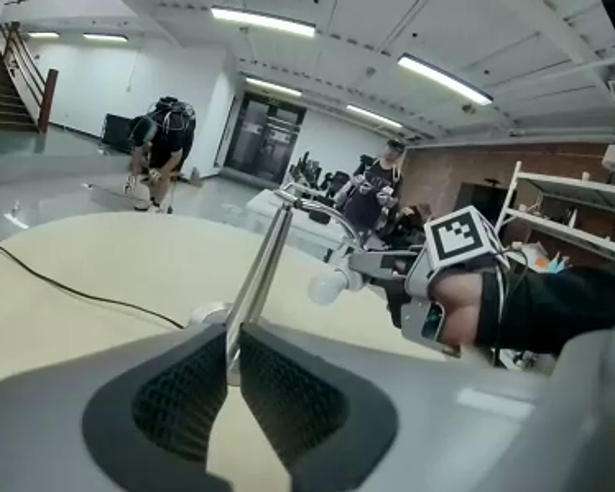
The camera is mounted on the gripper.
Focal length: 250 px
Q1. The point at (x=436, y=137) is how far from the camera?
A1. 5.28 m.

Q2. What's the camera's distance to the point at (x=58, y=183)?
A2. 1.97 m.

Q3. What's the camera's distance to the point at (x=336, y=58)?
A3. 3.46 m.

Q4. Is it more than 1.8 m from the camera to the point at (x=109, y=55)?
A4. Yes.

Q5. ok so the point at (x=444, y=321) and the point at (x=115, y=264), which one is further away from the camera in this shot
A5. The point at (x=115, y=264).

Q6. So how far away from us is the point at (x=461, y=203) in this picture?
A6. 3.92 m.

